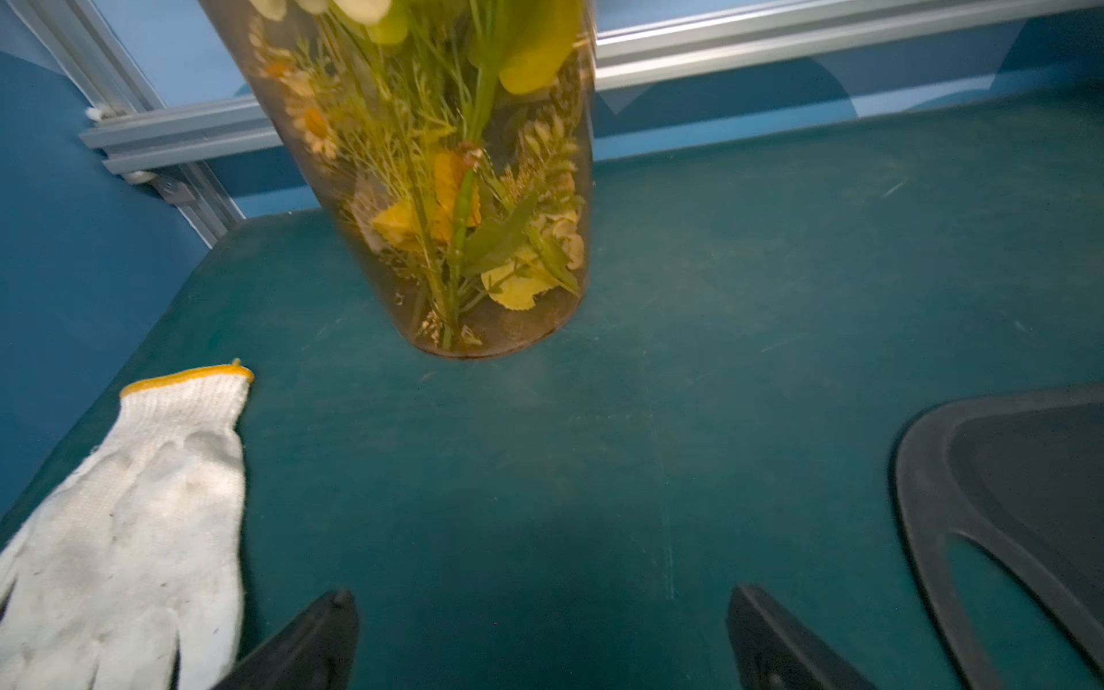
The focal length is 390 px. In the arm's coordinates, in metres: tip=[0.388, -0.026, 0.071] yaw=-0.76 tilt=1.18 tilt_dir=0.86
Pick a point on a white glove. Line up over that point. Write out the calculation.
White glove: pixel (130, 525)
Where the gripper would land: (565, 625)
Offset right in the image ≈ -0.192 m
Offset up in the image ≈ 0.037 m
Image right, in the arm's axes = (cos(yaw), sin(yaw)) = (cos(-0.76), sin(-0.76)) = (0.725, -0.689)
Image up, in the arm's axes = (-sin(yaw), cos(yaw)) = (0.689, 0.725)
Move = offset right × image right + offset up × image up = -0.192 × (0.725, -0.689) + 0.037 × (0.689, 0.725) = (-0.114, 0.159) m
Target = tip + move = (0.388, -0.026) + (-0.114, 0.159) = (0.274, 0.133) m
Length of the move = √((-0.114)² + 0.159²) = 0.196 m
Lined up before moving (within 0.02 m)? 0.196 ≥ 0.02, so no
